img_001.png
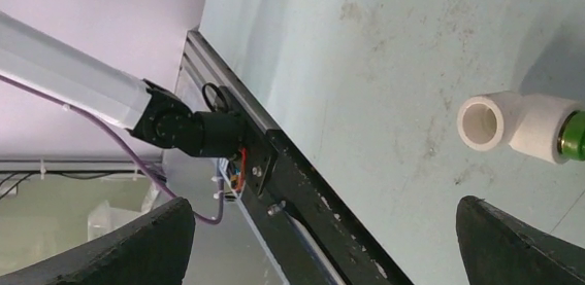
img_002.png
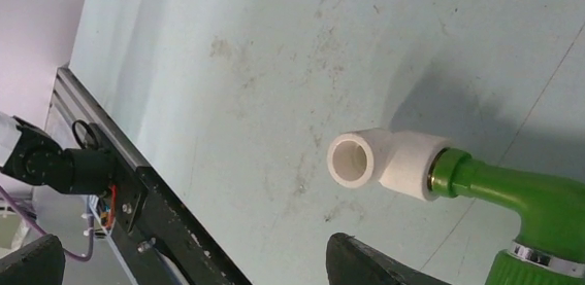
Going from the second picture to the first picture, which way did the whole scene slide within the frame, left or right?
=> right
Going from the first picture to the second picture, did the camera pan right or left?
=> right
